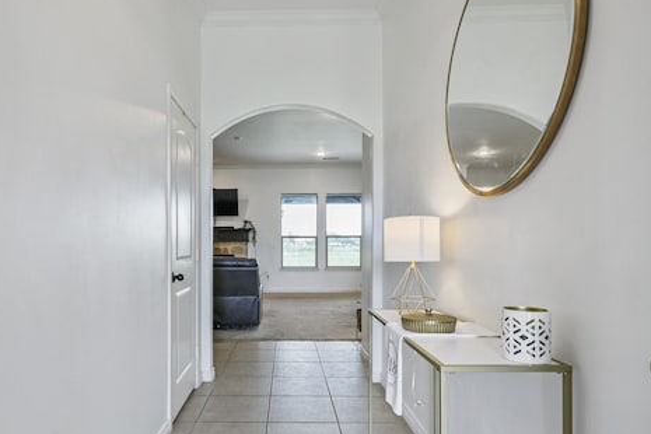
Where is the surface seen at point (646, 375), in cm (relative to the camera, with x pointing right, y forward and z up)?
(69, 94, -35)

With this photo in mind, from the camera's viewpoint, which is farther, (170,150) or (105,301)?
(170,150)

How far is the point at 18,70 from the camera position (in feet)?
3.36

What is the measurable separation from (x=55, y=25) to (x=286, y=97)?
7.79 ft

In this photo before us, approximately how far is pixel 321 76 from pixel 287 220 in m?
5.79

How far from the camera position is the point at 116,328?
161 cm

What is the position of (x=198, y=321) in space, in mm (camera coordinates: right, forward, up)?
(-1034, 3130, -845)

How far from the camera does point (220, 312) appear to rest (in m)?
5.17

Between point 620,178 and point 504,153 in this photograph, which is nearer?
point 620,178

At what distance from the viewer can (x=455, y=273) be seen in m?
1.99

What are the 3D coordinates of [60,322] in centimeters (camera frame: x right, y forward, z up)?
(-84, 118, -33)

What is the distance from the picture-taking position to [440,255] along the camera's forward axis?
6.88ft

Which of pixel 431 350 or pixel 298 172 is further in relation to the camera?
pixel 298 172

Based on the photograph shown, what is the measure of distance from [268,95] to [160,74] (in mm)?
1294

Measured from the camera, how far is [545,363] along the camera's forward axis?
116 cm

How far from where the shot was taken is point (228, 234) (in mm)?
8436

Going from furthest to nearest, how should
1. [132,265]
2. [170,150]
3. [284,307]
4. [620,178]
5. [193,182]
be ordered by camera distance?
[284,307] → [193,182] → [170,150] → [132,265] → [620,178]

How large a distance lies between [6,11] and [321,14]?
2.89m

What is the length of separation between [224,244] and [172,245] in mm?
6110

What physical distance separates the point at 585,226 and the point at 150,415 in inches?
81.0

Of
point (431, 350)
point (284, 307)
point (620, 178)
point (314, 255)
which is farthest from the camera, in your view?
point (314, 255)

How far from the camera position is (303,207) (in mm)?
9197

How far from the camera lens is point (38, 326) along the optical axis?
1062mm
